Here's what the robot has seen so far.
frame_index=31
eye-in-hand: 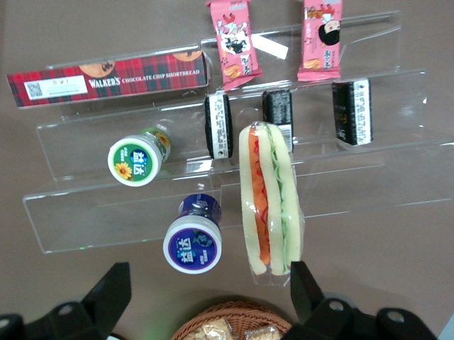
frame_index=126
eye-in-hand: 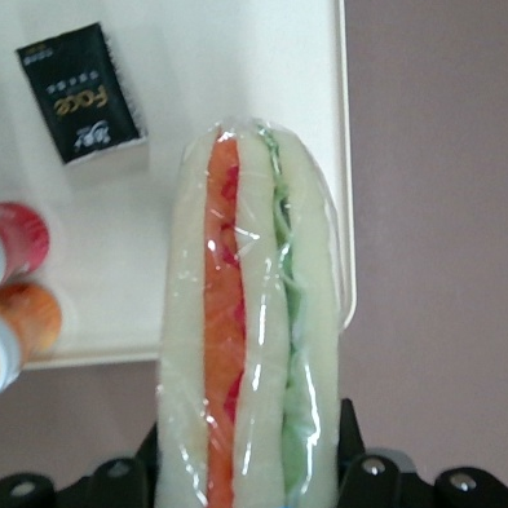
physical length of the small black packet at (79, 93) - 71 mm
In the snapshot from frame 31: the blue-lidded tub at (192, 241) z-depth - 250 mm
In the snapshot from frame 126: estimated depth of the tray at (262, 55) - 327 mm
